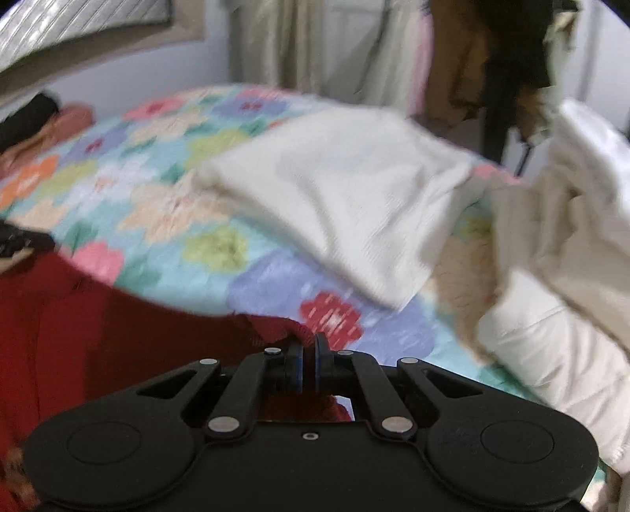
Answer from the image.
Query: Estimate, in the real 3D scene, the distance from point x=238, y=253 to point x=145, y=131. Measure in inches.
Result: Around 16.3 inches.
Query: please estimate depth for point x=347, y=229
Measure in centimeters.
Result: Around 23.3 centimeters.
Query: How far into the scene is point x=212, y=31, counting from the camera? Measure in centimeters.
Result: Around 87.5 centimeters.
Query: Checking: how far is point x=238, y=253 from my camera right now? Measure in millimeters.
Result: Around 246 millimeters.
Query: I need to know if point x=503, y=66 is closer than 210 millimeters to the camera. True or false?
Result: False.
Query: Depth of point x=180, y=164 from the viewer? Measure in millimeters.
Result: Around 364 millimeters.
